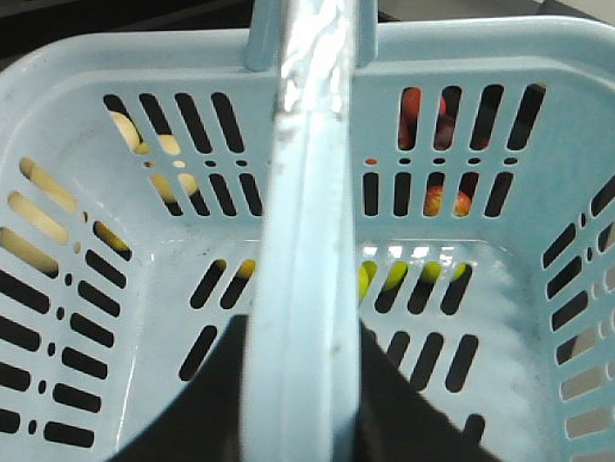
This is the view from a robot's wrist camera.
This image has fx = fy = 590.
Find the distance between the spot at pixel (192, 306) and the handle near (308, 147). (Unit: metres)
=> 0.270 metres.
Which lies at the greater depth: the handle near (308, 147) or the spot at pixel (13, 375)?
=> The spot at pixel (13, 375).
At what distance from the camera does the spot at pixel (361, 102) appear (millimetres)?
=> 246 millimetres.
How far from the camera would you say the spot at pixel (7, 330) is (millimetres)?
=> 260 millimetres.
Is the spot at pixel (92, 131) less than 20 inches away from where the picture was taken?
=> Yes.
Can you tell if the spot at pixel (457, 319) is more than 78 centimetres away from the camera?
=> No.
